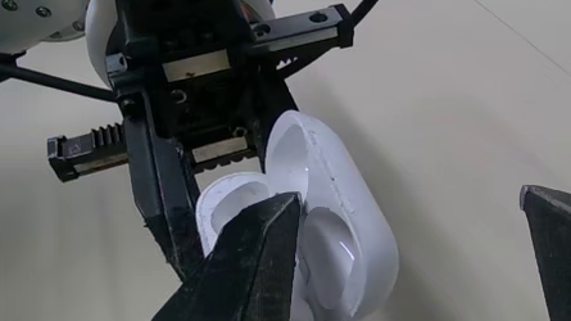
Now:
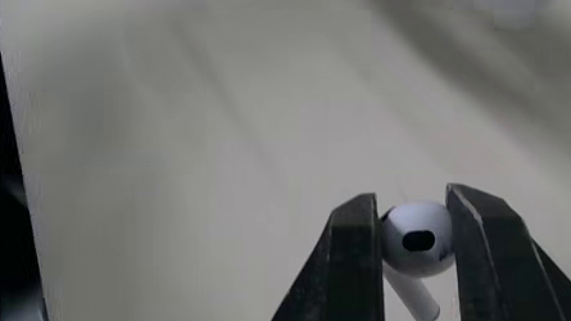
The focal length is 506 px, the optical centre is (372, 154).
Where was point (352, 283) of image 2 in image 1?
on the gripper
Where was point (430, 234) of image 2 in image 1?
moved
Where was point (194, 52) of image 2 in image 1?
[109, 239]
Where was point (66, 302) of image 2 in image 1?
out of view
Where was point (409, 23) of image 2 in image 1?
hidden
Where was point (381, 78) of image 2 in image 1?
hidden
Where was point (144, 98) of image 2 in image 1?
[39, 280]
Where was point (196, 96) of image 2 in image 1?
[92, 290]
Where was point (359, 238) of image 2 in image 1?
on the gripper
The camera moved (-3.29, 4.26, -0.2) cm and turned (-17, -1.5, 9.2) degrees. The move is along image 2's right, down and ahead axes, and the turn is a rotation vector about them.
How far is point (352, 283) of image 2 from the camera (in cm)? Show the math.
In image 1: it moves with the camera, so can't triangulate
Estimated depth ≈ 6.8 cm
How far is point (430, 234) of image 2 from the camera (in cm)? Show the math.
In image 1: it moved, so can't triangulate
Estimated depth ≈ 9.3 cm
